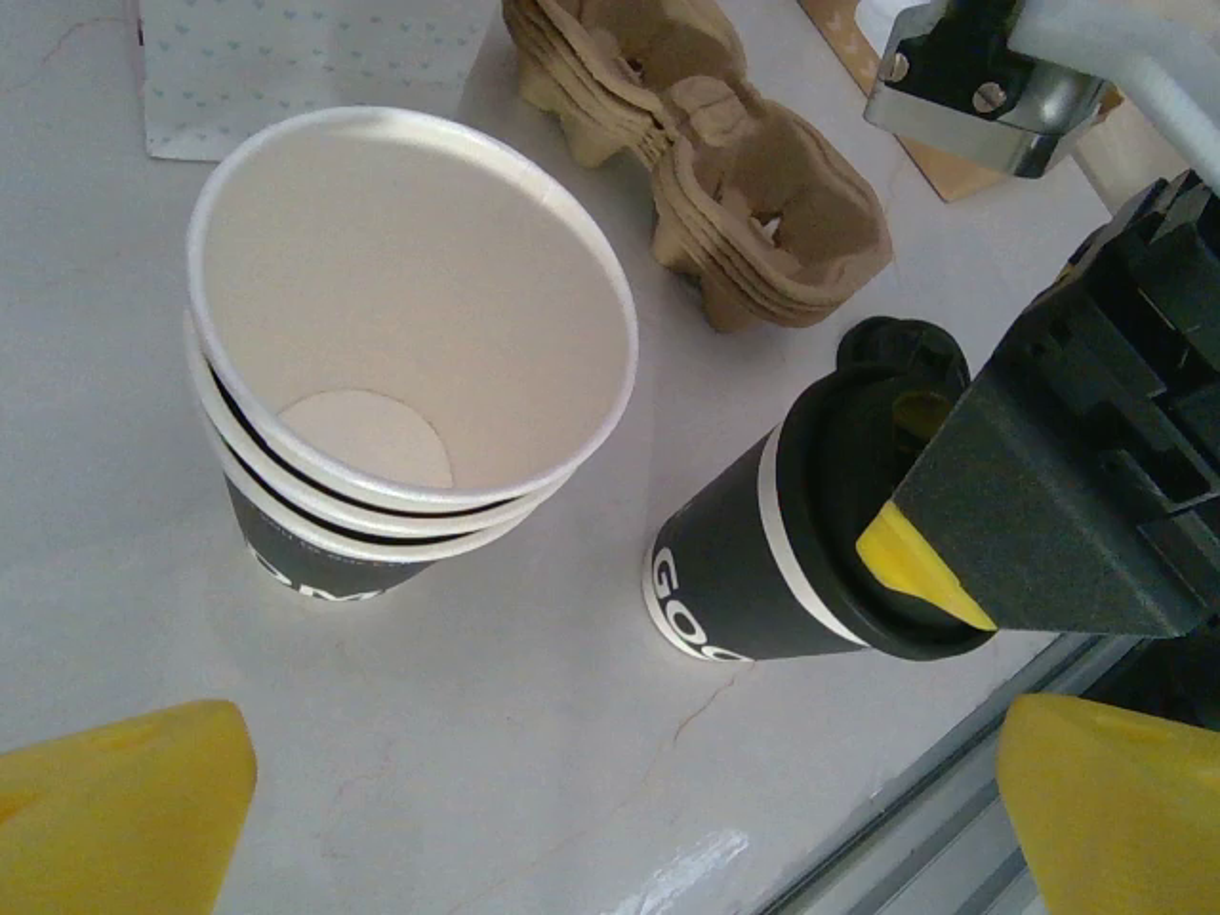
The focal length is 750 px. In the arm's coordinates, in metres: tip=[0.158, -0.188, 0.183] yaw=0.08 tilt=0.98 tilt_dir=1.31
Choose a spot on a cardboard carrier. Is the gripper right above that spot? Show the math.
Cardboard carrier: pixel (734, 172)
Spot straight below the gripper: (378, 785)
Offset right in the picture: about 0.130 m
Offset up in the picture: about 0.279 m
Picture right, in the arm's axes = (cos(yaw), sin(yaw)) = (cos(0.08), sin(0.08)) = (0.997, 0.080)
Picture up, in the arm's axes = (-sin(yaw), cos(yaw)) = (-0.080, 0.997)
Move = offset right * picture right + offset up * picture up = 0.130 * (0.997, 0.080) + 0.279 * (-0.080, 0.997) = (0.107, 0.289) m
Goal = tip + move = (0.158, -0.188) + (0.107, 0.289) = (0.265, 0.101) m
Distance to move = sqrt(0.107^2 + 0.289^2) = 0.308 m
Lined up (within 0.02 m)? 0.308 >= 0.02, so no
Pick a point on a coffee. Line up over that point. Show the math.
Coffee: pixel (734, 572)
Spot straight below the gripper: (378, 785)
Offset right in the picture: about 0.090 m
Offset up in the picture: about 0.061 m
Picture right, in the arm's axes = (cos(yaw), sin(yaw)) = (cos(0.08), sin(0.08)) = (0.997, 0.080)
Picture up, in the arm's axes = (-sin(yaw), cos(yaw)) = (-0.080, 0.997)
Move = offset right * picture right + offset up * picture up = 0.090 * (0.997, 0.080) + 0.061 * (-0.080, 0.997) = (0.085, 0.068) m
Goal = tip + move = (0.158, -0.188) + (0.085, 0.068) = (0.243, -0.120) m
Distance to move = sqrt(0.085^2 + 0.068^2) = 0.109 m
Lined up before the move (within 0.02 m)? 0.109 >= 0.02, so no
